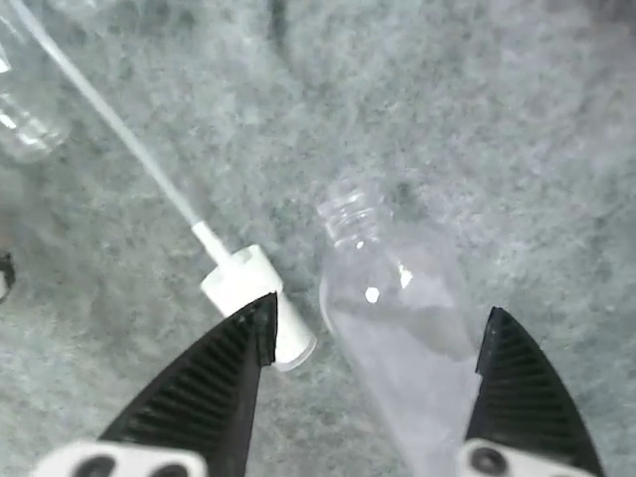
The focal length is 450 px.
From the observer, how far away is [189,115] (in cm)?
14.4

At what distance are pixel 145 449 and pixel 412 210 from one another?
10.0cm

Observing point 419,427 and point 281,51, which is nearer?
point 281,51

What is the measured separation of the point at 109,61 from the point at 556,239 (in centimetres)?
15.0

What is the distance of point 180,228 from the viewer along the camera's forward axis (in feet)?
0.532

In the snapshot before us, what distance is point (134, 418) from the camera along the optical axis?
84 mm

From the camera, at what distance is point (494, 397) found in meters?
0.091

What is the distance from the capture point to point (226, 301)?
0.150 metres

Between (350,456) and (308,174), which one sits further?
(350,456)

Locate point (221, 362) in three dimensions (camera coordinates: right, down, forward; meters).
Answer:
(-0.025, 0.029, 0.104)

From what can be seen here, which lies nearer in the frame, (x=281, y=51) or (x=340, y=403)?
(x=281, y=51)

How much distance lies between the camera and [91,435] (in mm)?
222

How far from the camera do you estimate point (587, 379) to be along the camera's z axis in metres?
0.158

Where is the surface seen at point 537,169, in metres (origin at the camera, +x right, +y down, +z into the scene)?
(0.062, -0.020, 0.132)

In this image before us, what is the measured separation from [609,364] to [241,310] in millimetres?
126

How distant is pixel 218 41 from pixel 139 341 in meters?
0.125

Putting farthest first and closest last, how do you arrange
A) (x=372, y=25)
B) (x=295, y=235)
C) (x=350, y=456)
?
(x=350, y=456) > (x=295, y=235) > (x=372, y=25)

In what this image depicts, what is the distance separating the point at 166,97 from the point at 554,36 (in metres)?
0.114

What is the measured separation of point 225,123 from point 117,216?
0.187ft

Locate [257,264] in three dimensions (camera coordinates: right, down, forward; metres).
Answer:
(-0.023, 0.009, 0.150)

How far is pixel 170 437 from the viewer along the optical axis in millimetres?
83

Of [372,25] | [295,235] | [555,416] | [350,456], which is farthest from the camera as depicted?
[350,456]

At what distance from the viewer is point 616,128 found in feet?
0.406
